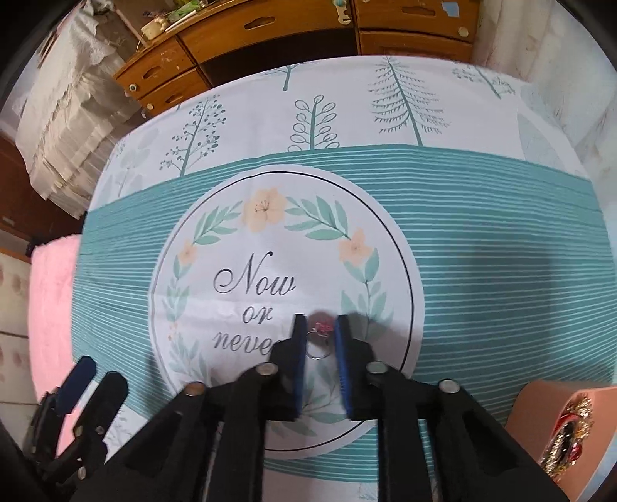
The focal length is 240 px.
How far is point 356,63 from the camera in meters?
0.181

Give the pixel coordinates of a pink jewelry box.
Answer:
[559, 425]

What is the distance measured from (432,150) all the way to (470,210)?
52 millimetres

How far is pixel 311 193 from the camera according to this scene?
152 millimetres

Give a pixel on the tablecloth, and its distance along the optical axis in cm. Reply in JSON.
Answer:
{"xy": [270, 239], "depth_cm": 15.0}

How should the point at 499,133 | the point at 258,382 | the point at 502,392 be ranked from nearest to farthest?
the point at 258,382 < the point at 502,392 < the point at 499,133

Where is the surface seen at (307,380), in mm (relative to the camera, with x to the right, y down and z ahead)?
(-6, 66, 126)

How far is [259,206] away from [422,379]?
0.151 metres

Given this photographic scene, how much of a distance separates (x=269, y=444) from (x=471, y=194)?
0.213 m

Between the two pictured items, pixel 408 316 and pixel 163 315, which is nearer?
pixel 408 316

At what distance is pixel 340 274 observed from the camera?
13.6 centimetres

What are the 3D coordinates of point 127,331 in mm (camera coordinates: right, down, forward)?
(-178, 61, 161)

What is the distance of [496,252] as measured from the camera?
0.392 feet

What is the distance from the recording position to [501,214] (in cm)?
12.3

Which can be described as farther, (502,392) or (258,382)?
(502,392)

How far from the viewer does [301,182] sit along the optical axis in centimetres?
15.6

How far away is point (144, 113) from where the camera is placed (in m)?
0.615

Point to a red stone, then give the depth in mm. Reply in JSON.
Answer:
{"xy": [324, 326], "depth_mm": 129}

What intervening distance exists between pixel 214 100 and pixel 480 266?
0.308 meters

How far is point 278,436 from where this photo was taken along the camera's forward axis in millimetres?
120
